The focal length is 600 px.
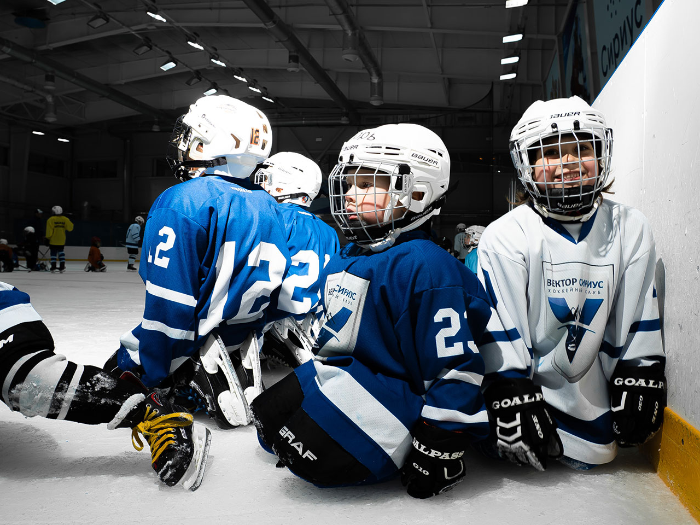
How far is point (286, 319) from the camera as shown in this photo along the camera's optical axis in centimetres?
275

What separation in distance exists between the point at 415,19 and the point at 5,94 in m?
13.2

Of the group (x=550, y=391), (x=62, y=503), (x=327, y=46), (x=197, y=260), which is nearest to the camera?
(x=62, y=503)

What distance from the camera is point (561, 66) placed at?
4.68m

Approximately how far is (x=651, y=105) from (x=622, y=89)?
0.47m

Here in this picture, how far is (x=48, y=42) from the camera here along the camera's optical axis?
1328cm

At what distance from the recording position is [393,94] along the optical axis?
16691 millimetres

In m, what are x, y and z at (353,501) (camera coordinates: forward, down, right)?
(1.50, 0.60, 0.01)

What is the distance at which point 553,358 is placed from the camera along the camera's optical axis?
170 centimetres

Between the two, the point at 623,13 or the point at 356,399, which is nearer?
the point at 356,399

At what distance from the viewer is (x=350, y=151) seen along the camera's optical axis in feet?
5.21

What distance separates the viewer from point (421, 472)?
1.46 meters

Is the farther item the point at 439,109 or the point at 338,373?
the point at 439,109

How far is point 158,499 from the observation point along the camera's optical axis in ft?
4.90

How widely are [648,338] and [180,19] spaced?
12.8 meters

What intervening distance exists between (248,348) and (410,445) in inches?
38.5

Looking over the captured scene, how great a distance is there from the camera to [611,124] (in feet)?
8.03

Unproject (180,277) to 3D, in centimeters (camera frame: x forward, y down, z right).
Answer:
(198, 5, -56)

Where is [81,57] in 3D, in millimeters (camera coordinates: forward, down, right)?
(15404, -5319, -6971)

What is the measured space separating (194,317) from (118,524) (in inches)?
33.9

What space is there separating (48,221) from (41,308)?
9.06m

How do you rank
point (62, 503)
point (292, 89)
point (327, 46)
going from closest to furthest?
point (62, 503) < point (327, 46) < point (292, 89)
